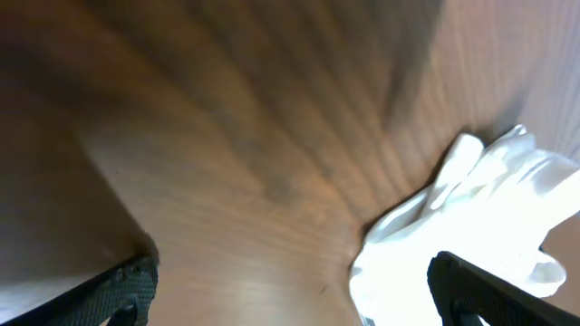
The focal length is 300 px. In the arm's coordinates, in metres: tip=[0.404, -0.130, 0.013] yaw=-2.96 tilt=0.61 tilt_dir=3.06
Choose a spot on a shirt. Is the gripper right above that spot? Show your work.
Shirt: at (490, 217)
Spot straight below the gripper: (252, 219)
Gap right in the picture ≈ 0.137 m
Gap up in the picture ≈ -0.044 m
Picture right, in the arm's axes = (cos(yaw), sin(yaw)) = (cos(-2.96), sin(-2.96)) = (-0.984, -0.181)
Picture up, in the arm's axes = (-sin(yaw), cos(yaw)) = (0.181, -0.984)
Move = gap right × picture right + gap up × picture up = 0.137 × (-0.984, -0.181) + (-0.044) × (0.181, -0.984) = (-0.143, 0.018) m
Goal = tip + move = (0.404, -0.130) + (-0.143, 0.018) = (0.261, -0.112) m
Distance to move = √((-0.143)² + 0.018²) = 0.144 m
Lined up (within 0.02 m)? 0.144 ≥ 0.02, so no
